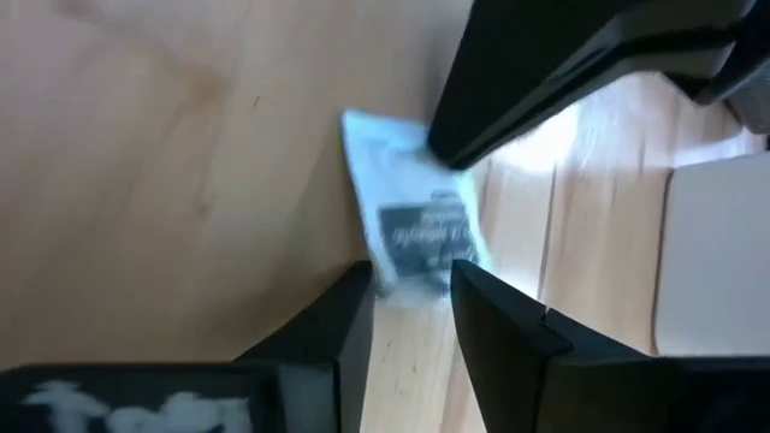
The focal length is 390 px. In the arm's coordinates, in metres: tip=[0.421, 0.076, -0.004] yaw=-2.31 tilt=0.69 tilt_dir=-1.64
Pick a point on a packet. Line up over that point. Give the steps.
Packet: pixel (409, 229)
Spot straight below the gripper: (412, 281)
Gap right in the picture ≈ -0.001 m
Gap up in the picture ≈ 0.015 m
Picture right, in the arm's axes = (cos(yaw), sin(yaw)) = (cos(-2.31), sin(-2.31)) = (-0.674, -0.739)
Picture up, in the arm's axes = (-sin(yaw), cos(yaw)) = (0.739, -0.674)
Move = gap right × picture right + gap up × picture up = -0.001 × (-0.674, -0.739) + 0.015 × (0.739, -0.674) = (0.012, -0.009) m
Target = tip + move = (0.421, 0.076) + (0.012, -0.009) = (0.433, 0.067) m
Length of the move = √(0.012² + (-0.009)²) = 0.015 m
Lined up before the move (within 0.02 m)? 0.015 < 0.02, so yes
